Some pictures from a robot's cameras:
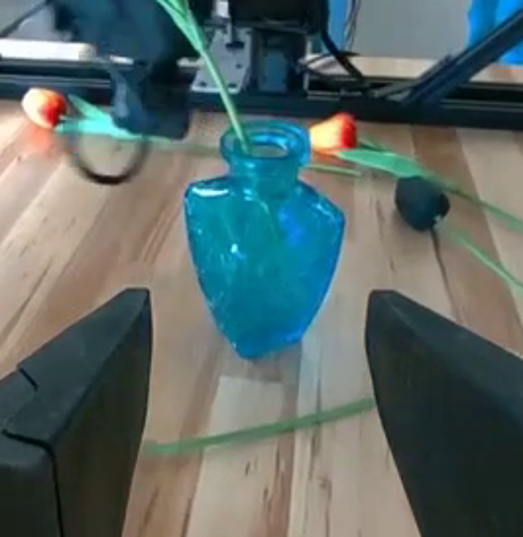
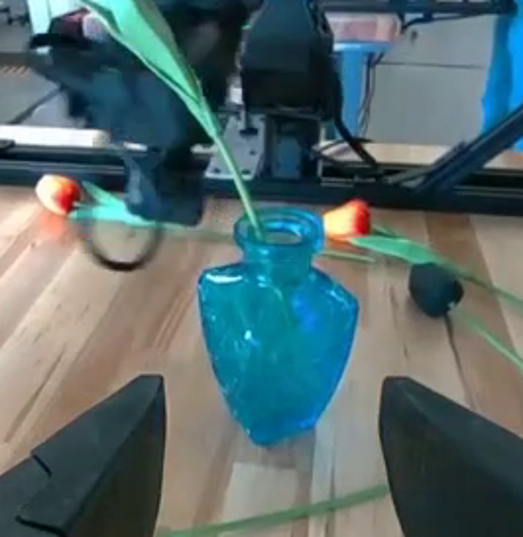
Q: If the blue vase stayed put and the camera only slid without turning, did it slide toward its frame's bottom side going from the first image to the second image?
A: No.
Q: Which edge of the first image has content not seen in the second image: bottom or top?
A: Bottom.
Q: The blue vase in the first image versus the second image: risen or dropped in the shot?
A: Risen.
